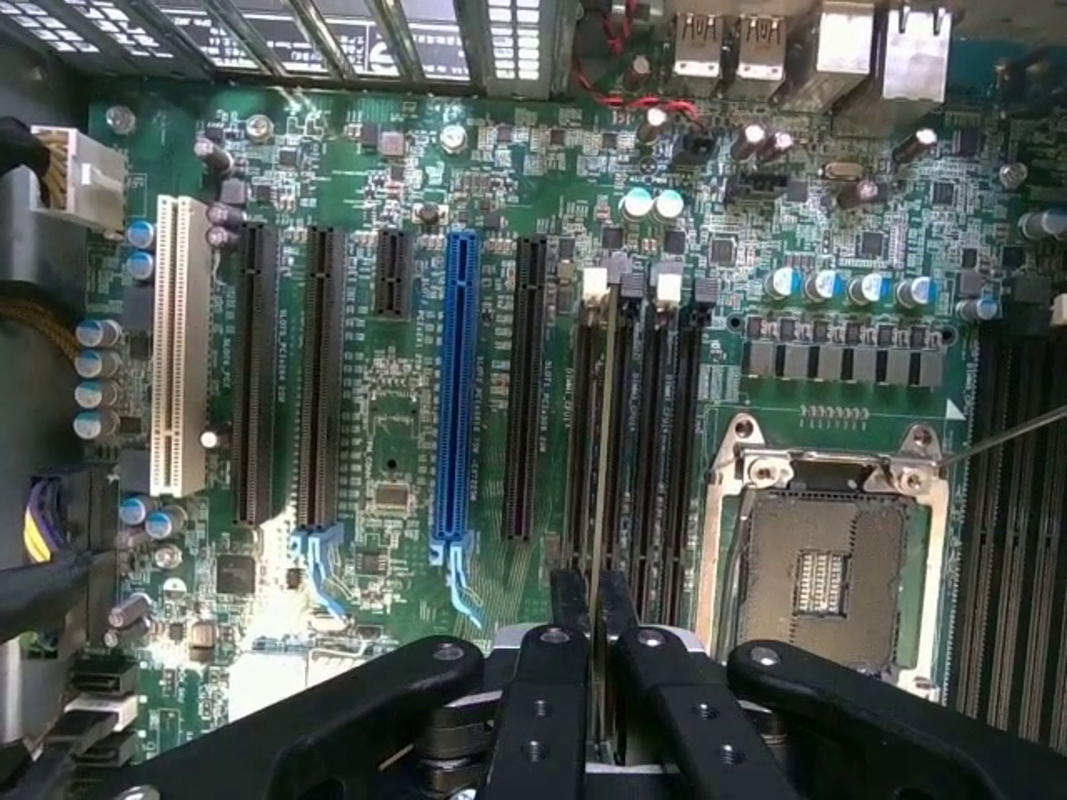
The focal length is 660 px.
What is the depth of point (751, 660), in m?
0.10
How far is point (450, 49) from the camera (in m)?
0.19
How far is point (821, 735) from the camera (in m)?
0.10
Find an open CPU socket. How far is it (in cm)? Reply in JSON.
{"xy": [826, 569], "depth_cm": 20.3}
